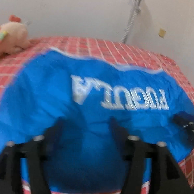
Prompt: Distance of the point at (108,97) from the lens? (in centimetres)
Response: about 17.3 cm

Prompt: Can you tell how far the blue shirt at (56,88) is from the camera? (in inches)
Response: about 5.9 in

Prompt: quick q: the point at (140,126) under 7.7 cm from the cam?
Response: no

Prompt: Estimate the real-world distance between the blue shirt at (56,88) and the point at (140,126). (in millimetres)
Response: about 151 mm

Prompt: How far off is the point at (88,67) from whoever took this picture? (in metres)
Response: about 0.196 m

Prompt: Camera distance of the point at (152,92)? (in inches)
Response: about 8.1 in

